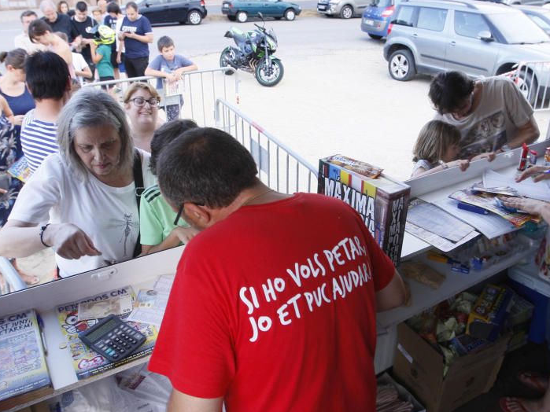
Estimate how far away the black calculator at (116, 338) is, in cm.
156.8
